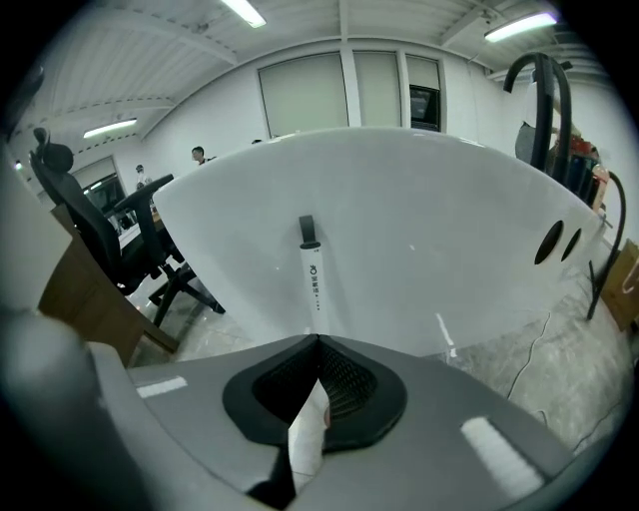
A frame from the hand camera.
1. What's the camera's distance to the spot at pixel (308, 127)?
About 218.3 centimeters.
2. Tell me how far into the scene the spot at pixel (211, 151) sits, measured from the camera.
I'd estimate 240.4 centimeters.
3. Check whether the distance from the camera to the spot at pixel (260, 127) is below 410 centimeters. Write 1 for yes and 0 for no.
1
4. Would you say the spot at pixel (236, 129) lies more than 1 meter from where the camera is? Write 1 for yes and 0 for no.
1
